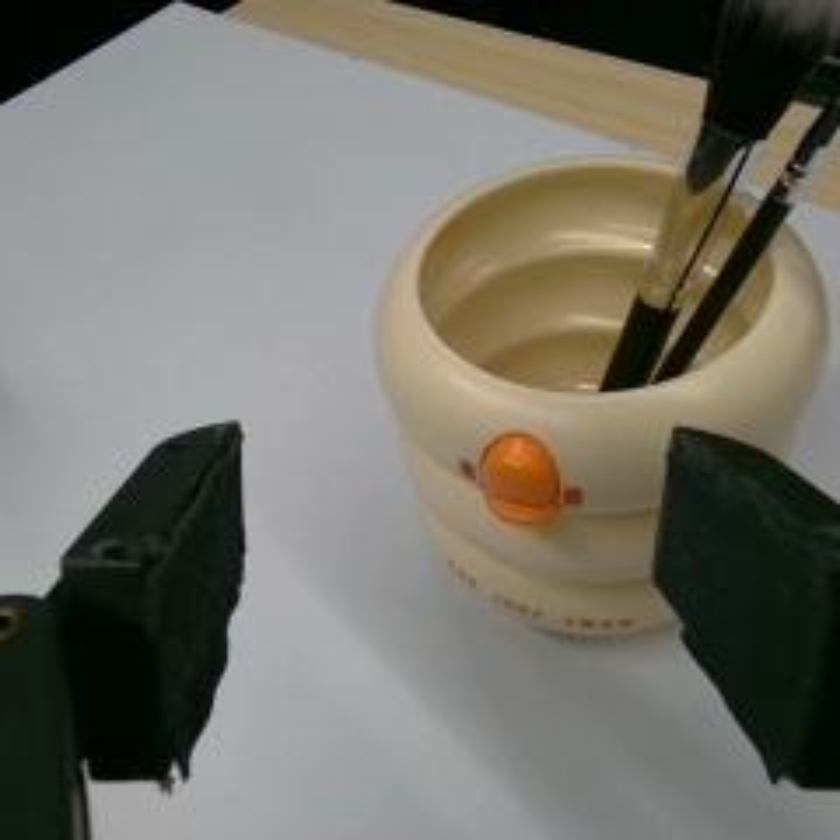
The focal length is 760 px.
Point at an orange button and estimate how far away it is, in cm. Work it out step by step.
Position in the image: (519, 474)
Edge pixels: (481, 479), (558, 479)
Apparent span = 558 − 481 = 77 px
Physical span ≈ 1.6 cm
Distance = focal length × physical span ÷ apparent span = 760 × 1.6 ÷ 77 = 15.8 cm
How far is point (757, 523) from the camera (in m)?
0.077
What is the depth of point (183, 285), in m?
0.365
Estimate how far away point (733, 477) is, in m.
0.083
